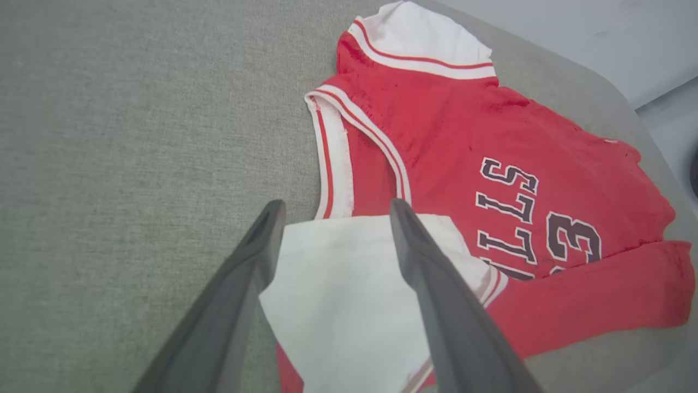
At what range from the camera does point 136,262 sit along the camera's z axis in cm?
13.1

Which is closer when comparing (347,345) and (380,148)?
(347,345)

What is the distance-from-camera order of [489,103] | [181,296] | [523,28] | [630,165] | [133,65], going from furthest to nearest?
[523,28] → [630,165] → [489,103] → [133,65] → [181,296]

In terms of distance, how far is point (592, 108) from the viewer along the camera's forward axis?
383 millimetres

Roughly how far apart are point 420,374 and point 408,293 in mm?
42

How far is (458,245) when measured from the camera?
191 millimetres

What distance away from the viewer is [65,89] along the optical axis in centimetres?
15.3

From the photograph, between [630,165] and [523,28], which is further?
[523,28]

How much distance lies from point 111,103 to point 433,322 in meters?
0.21

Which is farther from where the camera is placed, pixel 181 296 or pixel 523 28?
pixel 523 28

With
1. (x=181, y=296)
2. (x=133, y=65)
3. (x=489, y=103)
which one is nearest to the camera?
(x=181, y=296)

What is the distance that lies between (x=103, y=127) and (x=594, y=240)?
1.358 feet

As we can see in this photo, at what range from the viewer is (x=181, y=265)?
137 millimetres

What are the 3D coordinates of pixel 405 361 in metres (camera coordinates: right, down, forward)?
(0.032, 0.097, 0.147)

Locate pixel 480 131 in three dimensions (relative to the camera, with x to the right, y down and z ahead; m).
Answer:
(0.127, -0.052, 0.255)

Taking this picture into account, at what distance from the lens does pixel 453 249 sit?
188 mm

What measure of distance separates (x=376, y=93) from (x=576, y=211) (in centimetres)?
23.5

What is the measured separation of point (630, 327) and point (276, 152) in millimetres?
347

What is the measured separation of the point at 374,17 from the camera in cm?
25.0

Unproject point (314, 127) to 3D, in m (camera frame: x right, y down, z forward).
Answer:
(-0.024, -0.043, 0.197)

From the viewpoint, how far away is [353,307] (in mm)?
151

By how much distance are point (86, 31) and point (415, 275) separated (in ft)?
0.84

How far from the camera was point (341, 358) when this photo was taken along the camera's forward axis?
0.14 meters
